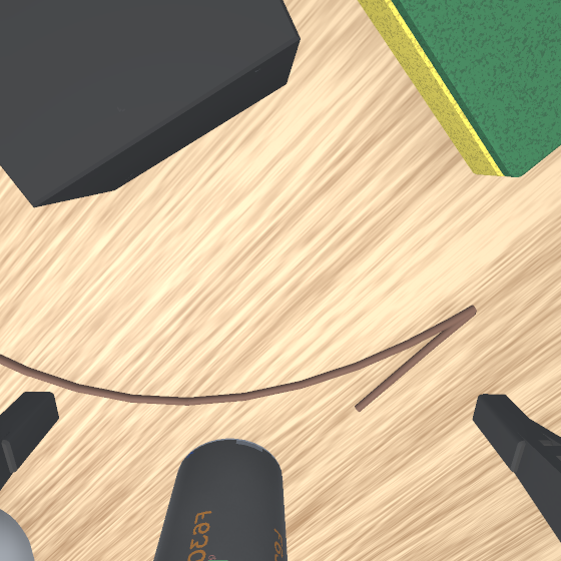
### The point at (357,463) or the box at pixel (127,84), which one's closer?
The box at pixel (127,84).

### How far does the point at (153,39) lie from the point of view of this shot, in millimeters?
77 millimeters.

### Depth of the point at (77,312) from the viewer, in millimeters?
152 millimeters.

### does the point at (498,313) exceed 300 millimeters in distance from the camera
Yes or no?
No.

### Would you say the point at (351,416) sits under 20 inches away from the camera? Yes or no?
Yes.

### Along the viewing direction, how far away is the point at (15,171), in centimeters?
8.4 centimeters.

